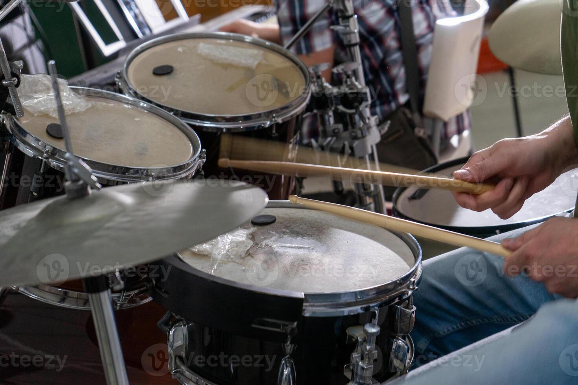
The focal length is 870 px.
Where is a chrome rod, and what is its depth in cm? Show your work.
Position in the image: (62, 119)
Edges: (51, 60), (73, 181)
Size in the image = √((73 − 51)² + (181 − 60)²) = 123 px
Actual size ≈ 13.3 cm
Distance = focal length × actual size ÷ size in the image = 870 × 13.3 ÷ 123 = 94.1 cm
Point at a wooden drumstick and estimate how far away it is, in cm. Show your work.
Position in the image: (357, 175)
Edges: (218, 161), (494, 186)
Size in the image = √((494 − 218)² + (186 − 161)²) = 277 px
Actual size ≈ 38.9 cm
Distance = focal length × actual size ÷ size in the image = 870 × 38.9 ÷ 277 = 122.2 cm
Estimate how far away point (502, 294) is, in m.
1.17
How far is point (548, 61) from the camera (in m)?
1.51
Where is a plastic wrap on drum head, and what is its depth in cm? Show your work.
Position in the image: (45, 96)
Edges: (18, 88), (89, 107)
Size in the image = √((89 − 18)² + (107 − 88)²) = 73 px
Actual size ≈ 11.4 cm
Distance = focal length × actual size ÷ size in the image = 870 × 11.4 ÷ 73 = 135.9 cm
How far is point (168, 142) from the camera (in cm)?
139.1
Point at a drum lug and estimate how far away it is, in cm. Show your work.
Position in the image: (177, 343)
Edges: (172, 372), (181, 321)
Size in the image = √((181 − 172)² + (372 − 321)²) = 52 px
Actual size ≈ 6.5 cm
Distance = focal length × actual size ÷ size in the image = 870 × 6.5 ÷ 52 = 108.8 cm
